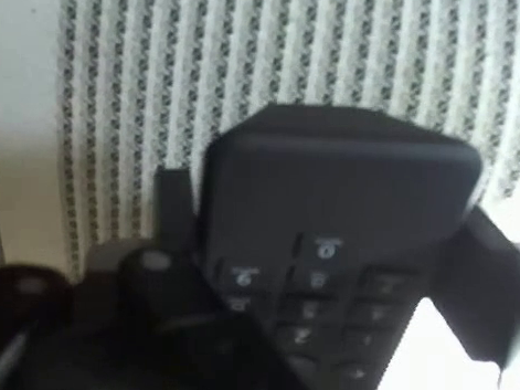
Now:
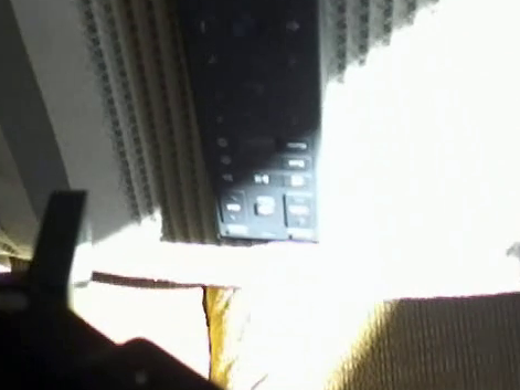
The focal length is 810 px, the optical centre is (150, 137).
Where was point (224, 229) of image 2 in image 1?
hidden
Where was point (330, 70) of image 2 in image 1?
hidden
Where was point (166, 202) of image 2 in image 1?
hidden
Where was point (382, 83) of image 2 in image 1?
hidden
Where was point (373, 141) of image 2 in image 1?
hidden
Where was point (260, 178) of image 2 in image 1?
hidden
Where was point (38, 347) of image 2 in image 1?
on the gripper
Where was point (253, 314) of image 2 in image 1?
out of view
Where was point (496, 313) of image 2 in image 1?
out of view
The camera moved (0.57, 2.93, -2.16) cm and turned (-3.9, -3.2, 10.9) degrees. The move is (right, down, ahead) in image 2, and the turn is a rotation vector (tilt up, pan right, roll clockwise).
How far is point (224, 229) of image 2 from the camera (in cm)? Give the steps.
Match in image 1: hidden, so can't triangulate
Depth ≈ 31.1 cm
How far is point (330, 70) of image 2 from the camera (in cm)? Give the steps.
Match in image 1: hidden, so can't triangulate
Depth ≈ 26.7 cm
